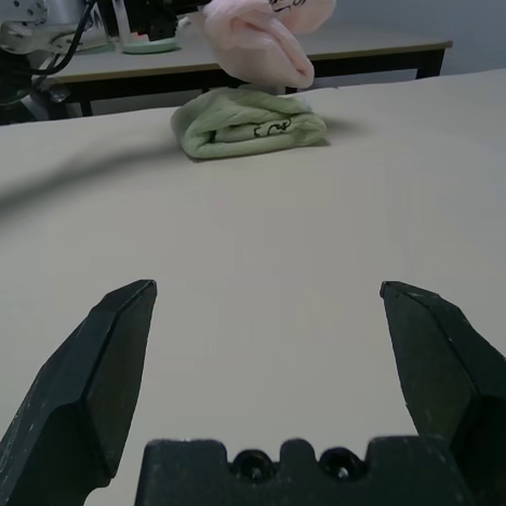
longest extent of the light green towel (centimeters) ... 17
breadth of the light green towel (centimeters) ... 8
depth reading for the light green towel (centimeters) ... 49
